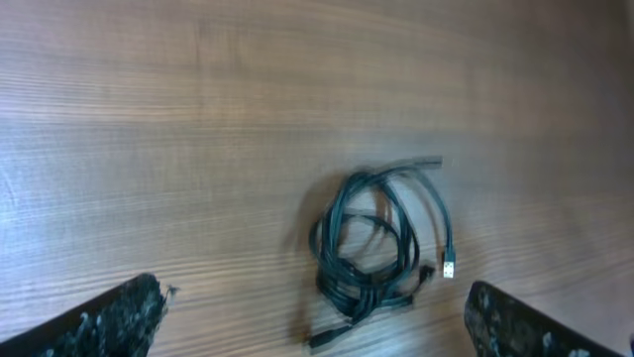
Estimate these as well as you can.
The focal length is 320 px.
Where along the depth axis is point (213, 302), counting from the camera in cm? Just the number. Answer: 28
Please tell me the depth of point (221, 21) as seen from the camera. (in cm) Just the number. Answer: 31
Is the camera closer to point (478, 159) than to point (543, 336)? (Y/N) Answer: N
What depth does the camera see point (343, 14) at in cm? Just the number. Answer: 38
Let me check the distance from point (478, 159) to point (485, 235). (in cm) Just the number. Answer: 11
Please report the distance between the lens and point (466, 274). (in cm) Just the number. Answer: 42
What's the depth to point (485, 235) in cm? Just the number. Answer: 44
